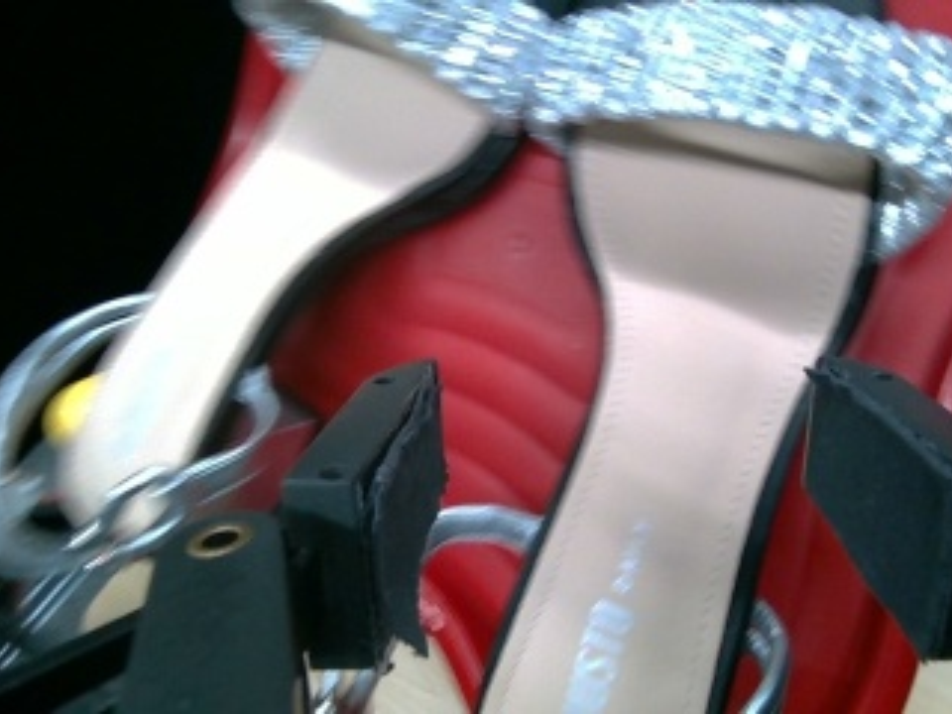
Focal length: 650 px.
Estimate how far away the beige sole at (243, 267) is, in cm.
19.3
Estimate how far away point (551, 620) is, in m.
0.144
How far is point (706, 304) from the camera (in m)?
0.156
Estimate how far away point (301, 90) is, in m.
0.213
